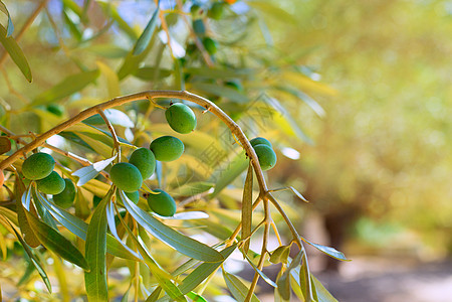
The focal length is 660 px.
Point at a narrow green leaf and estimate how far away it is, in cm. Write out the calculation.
Pixel: (171, 235)
Edge pixels: (120, 195), (218, 261)
Apparent size = √((218 − 120)² + (261 − 195)²) = 118 px
Real size ≈ 6.6 cm
Depth = focal length × real size ÷ apparent size = 660 × 6.6 ÷ 118 = 36.9 cm
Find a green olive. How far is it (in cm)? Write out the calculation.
Pixel: (38, 166)
Edge pixels: (22, 173), (53, 159)
Apparent size = √((53 − 22)² + (173 − 159)²) = 34 px
Real size ≈ 1.9 cm
Depth = focal length × real size ÷ apparent size = 660 × 1.9 ÷ 34 = 36.9 cm
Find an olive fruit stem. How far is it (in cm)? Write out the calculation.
Pixel: (113, 135)
Edge pixels: (101, 110), (120, 160)
Apparent size = √((120 − 101)² + (160 − 110)²) = 53 px
Real size ≈ 2.9 cm
Depth = focal length × real size ÷ apparent size = 660 × 2.9 ÷ 53 = 36.1 cm
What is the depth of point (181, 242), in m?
0.368
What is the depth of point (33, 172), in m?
0.362
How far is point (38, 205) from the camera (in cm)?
37.9
